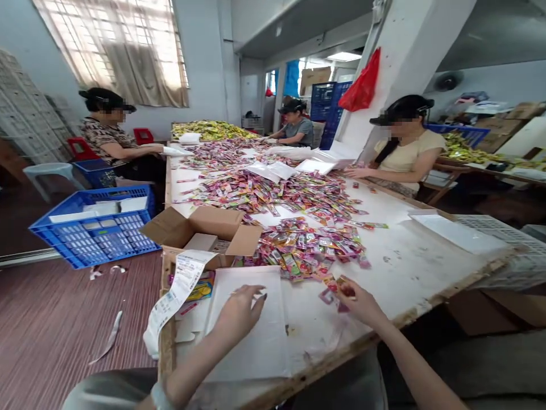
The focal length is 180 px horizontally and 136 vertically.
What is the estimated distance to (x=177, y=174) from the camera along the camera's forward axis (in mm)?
1239

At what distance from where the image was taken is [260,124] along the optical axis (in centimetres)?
507.3

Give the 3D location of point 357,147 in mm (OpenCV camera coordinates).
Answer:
(649, -586, 1381)

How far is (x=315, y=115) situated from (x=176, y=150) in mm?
3920

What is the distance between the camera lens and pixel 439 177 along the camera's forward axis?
2.28m

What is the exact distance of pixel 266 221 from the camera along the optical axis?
774 millimetres

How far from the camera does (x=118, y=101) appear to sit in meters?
1.16

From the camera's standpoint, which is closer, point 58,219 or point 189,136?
point 58,219

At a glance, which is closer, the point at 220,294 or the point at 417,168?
the point at 220,294

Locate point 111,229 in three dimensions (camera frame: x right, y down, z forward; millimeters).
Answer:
(-997, 203, 1074)

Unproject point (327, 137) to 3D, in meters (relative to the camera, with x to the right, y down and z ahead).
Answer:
(1.213, -2.004, 4.037)

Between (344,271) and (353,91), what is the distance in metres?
1.40

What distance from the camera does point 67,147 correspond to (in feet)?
10.65

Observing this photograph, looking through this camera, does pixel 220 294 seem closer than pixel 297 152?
Yes

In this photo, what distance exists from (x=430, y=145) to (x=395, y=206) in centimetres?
47.1

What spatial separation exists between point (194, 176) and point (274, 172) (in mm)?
587

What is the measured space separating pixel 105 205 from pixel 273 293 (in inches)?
67.59

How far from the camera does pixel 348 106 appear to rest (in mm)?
1233

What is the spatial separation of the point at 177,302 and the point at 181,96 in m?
5.26

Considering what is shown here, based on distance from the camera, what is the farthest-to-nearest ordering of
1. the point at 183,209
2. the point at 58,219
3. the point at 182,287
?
the point at 58,219
the point at 183,209
the point at 182,287

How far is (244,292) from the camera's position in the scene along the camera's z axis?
0.36 m

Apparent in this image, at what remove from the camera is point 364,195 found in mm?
1102

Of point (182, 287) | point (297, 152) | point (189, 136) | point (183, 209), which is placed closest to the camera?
point (182, 287)
